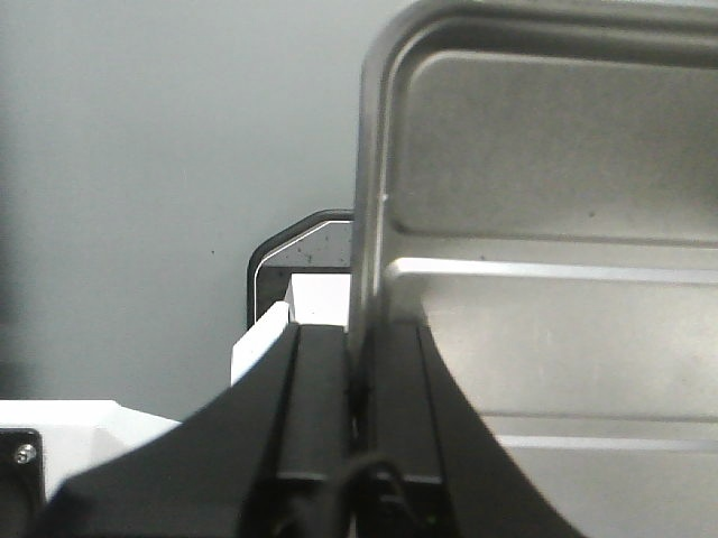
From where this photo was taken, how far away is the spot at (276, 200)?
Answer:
95.2 cm
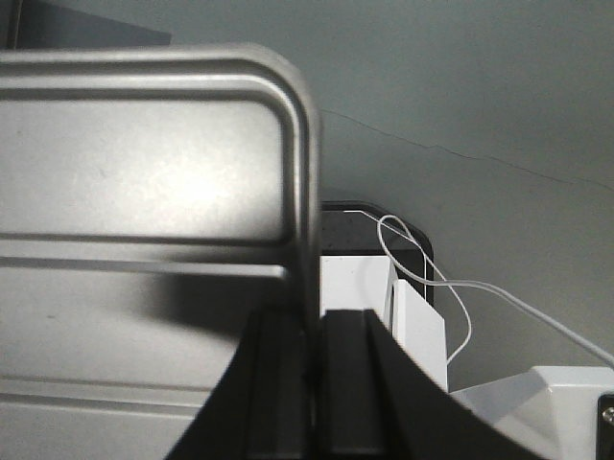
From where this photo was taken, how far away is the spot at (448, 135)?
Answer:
93.9 cm
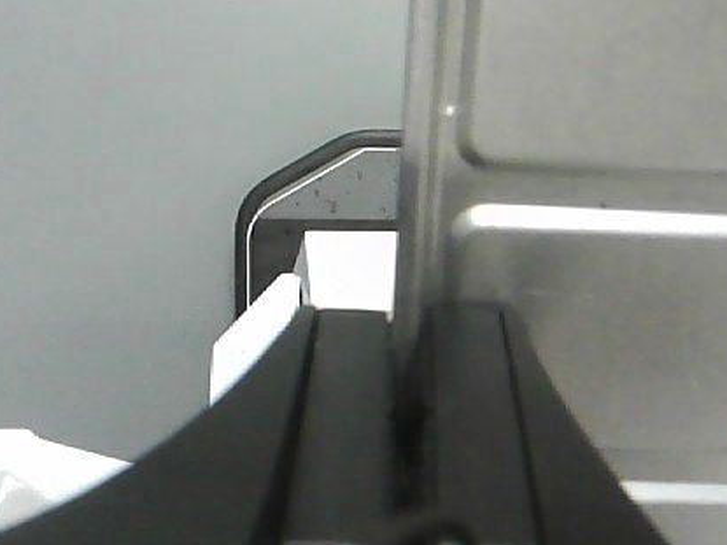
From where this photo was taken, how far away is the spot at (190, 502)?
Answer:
7.6 cm
